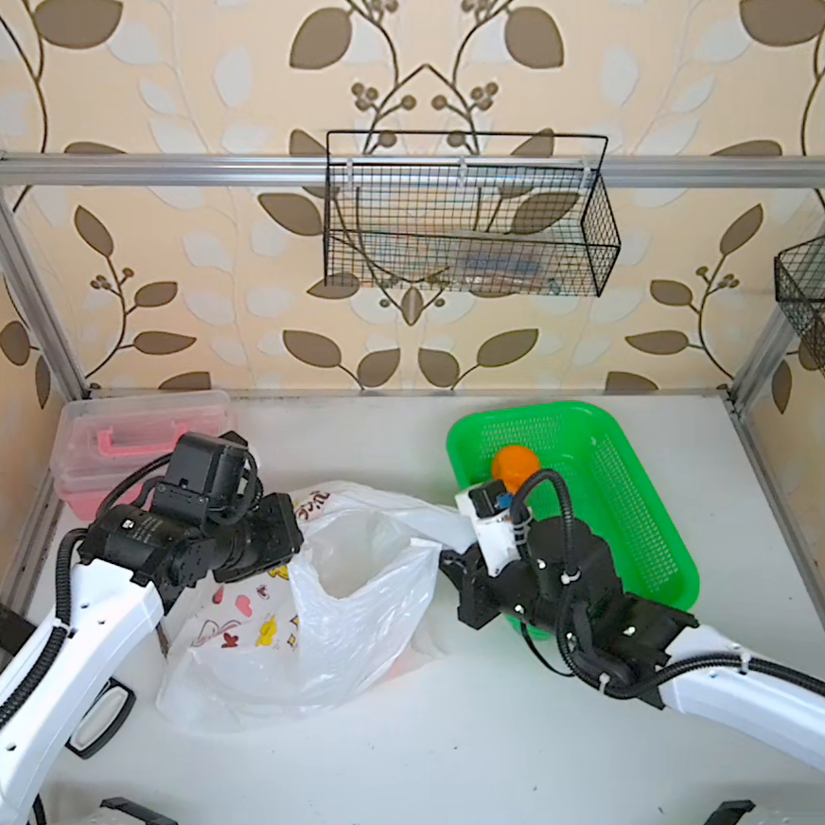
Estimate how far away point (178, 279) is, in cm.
109.8
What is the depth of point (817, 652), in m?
0.945
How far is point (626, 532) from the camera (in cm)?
101.3
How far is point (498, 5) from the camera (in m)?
0.808
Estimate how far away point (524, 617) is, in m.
0.679
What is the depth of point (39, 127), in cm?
92.4
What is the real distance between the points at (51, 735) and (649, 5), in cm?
95.3
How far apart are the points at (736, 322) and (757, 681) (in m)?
0.809
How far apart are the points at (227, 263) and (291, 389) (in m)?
0.270
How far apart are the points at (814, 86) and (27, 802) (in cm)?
112.0
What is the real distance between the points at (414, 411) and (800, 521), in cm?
64.8
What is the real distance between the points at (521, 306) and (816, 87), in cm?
45.9
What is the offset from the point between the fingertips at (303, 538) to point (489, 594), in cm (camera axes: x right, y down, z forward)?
19.6, 4.8, -7.8
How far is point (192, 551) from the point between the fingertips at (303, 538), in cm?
25.0
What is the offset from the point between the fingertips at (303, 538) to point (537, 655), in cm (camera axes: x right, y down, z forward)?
24.6, 11.1, -7.3
